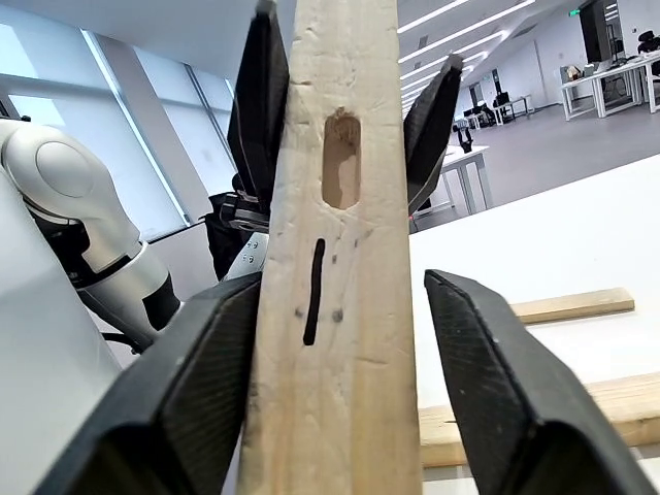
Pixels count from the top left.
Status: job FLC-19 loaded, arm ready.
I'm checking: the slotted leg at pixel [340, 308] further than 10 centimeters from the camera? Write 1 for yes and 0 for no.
0
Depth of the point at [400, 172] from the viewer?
8.9 centimeters
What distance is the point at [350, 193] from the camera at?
9.3 centimeters
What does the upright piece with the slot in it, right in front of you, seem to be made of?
It seems to be made of pale, unfinished wood.
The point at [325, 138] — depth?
9.5 centimeters
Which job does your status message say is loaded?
Job FLC-19
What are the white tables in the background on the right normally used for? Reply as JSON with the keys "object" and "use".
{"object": "white table", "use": "working at and holding items such as computers"}
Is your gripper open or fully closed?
Your gripper is open, with its fingers apart on either side of the wooden piece.
